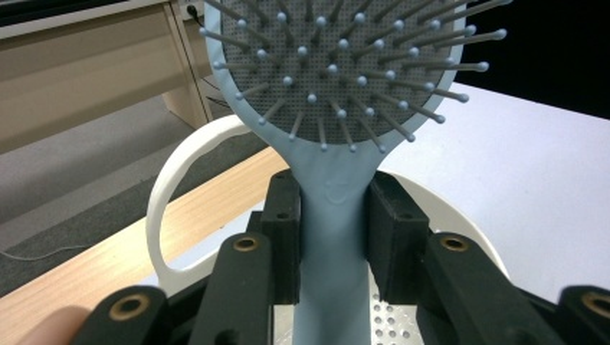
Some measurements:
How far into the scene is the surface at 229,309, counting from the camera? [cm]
5.2cm

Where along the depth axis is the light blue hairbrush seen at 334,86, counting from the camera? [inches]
3.2in

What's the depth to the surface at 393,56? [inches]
3.0in

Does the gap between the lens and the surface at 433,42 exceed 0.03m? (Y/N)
Y

